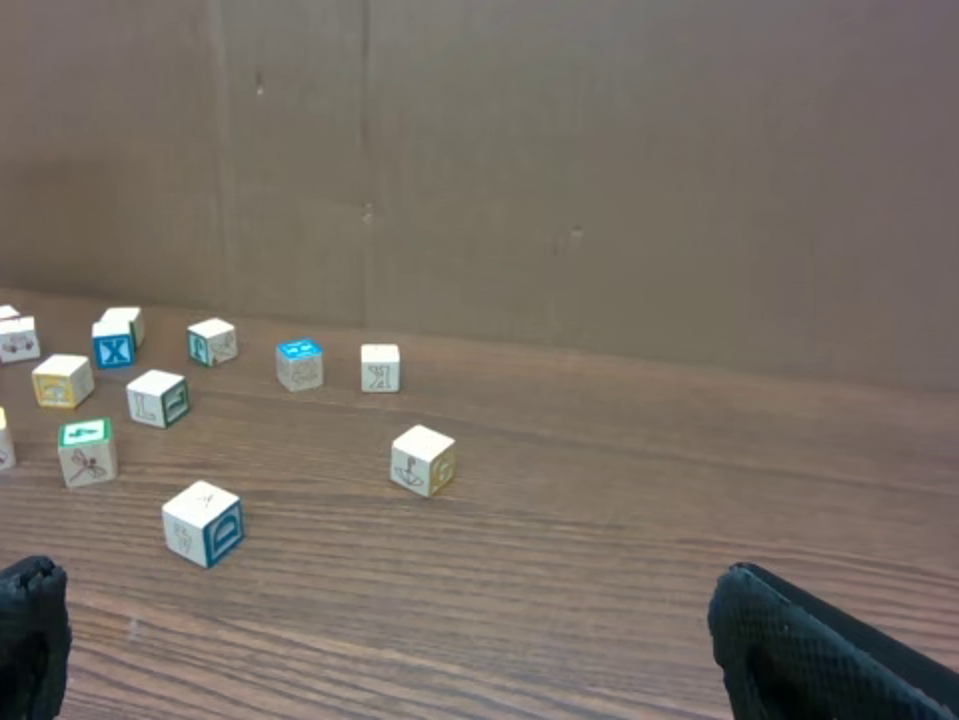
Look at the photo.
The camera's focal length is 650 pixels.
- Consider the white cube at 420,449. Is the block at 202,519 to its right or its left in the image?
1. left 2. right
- 1. left
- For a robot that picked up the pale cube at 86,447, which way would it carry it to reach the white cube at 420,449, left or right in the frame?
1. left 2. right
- 2. right
